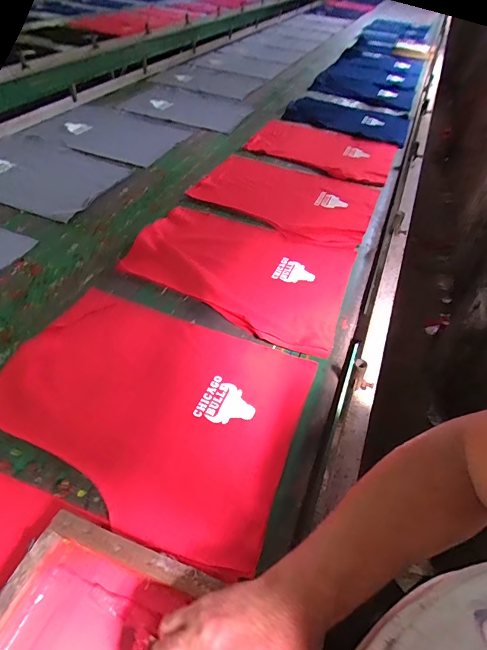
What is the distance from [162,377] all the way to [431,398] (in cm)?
133.4

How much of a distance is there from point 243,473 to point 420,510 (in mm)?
240

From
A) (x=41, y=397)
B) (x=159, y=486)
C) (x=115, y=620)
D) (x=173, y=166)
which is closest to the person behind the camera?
(x=115, y=620)

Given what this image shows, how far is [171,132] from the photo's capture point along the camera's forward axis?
133.8 cm

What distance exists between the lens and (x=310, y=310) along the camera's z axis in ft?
2.47

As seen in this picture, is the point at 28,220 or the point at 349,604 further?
the point at 28,220

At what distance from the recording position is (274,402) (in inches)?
24.13

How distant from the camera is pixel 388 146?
1.29 metres

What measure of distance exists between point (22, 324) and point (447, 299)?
1892 millimetres

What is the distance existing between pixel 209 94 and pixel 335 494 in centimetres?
160.5

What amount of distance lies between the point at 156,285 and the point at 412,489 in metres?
0.58

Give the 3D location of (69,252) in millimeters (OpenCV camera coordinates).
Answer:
(-382, -159, 835)

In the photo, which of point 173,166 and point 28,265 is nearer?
point 28,265

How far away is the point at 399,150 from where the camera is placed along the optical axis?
4.323 feet

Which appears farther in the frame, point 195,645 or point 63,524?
point 63,524

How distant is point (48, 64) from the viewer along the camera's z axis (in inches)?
67.66

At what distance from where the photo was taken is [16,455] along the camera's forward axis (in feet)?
1.73

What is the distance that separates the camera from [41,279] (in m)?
0.78

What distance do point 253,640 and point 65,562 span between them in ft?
0.81

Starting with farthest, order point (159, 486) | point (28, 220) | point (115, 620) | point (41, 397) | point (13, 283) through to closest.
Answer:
point (28, 220)
point (13, 283)
point (41, 397)
point (159, 486)
point (115, 620)

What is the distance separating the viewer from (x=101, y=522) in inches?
18.61

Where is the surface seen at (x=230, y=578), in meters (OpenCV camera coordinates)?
(-0.016, 0.295, 0.443)

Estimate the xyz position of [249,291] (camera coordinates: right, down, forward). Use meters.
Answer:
(0.012, -0.068, 0.766)
